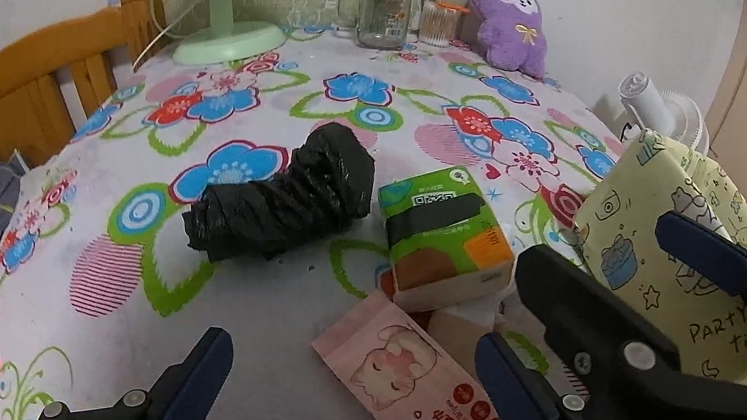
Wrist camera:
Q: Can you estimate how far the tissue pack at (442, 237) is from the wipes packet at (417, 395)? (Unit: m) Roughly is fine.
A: Approximately 0.07 meters.
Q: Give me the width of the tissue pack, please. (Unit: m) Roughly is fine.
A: 0.05 meters wide.
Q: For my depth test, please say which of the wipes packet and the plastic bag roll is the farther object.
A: The plastic bag roll is further away.
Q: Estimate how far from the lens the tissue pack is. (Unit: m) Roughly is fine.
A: Depth: 0.14 meters.
